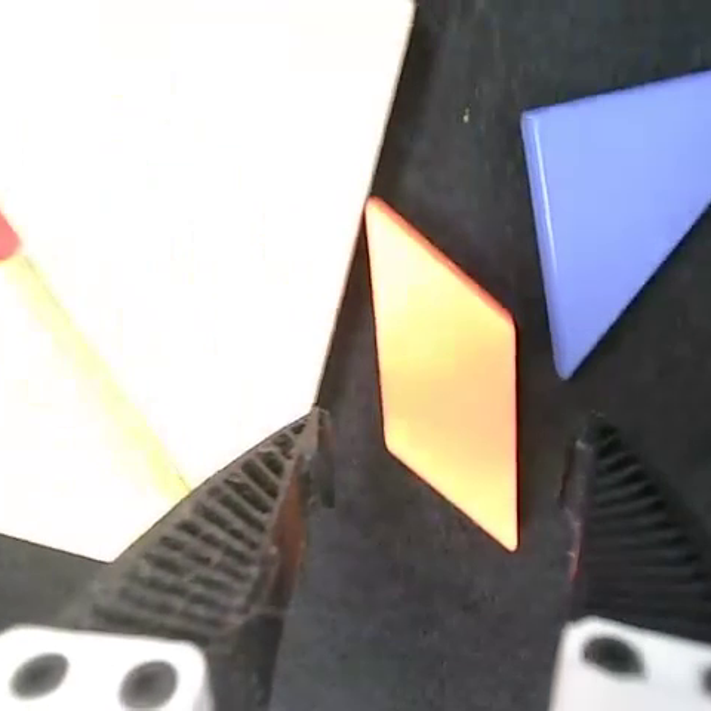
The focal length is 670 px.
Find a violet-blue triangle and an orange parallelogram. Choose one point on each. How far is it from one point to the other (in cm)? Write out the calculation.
Violet-blue triangle: pixel (631, 185), depth ≈ 11.4 cm
Orange parallelogram: pixel (446, 388), depth ≈ 13.3 cm
Difference across the image ≈ 4.6 cm
Depth difference = 13.3 - 11.4 = 1.9 cm
Total distance = √(difference across the image² + depth difference²) = √(4.6² + 1.9²) = 5.0 cm
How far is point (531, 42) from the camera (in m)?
0.116
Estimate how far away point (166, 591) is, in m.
0.087
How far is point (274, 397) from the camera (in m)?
0.136
